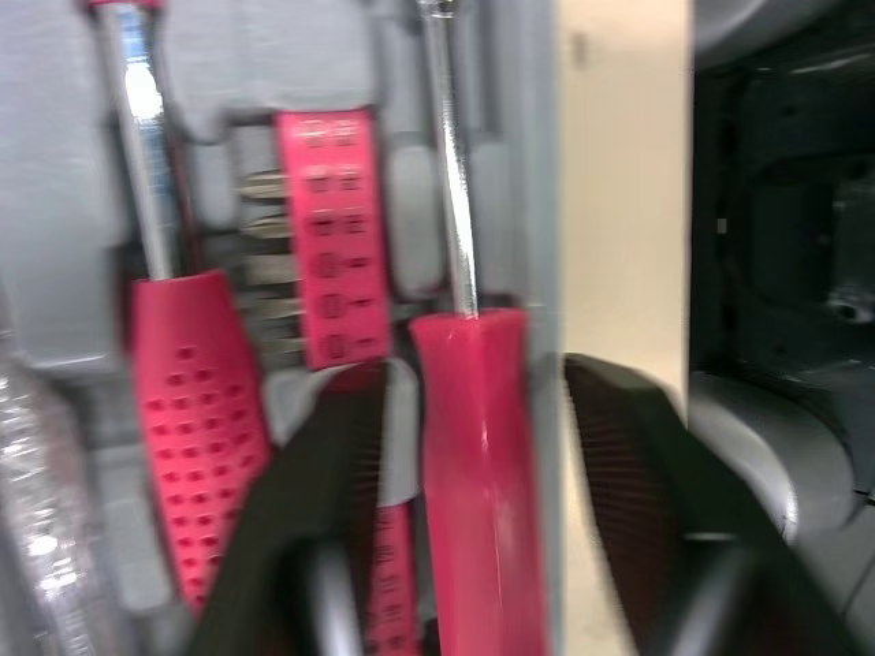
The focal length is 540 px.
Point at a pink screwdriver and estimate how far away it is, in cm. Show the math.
Location: (479, 479)
Edges: (413, 332), (525, 325)
Size in the image = √((525 − 413)² + (332 − 325)²) = 112 px
True size ≈ 2.1 cm
Depth = focal length × true size / size in the image = 540 × 2.1 / 112 = 10.1 cm
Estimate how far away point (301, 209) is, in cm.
9.6
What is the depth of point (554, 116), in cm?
10.4
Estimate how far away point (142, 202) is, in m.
0.091
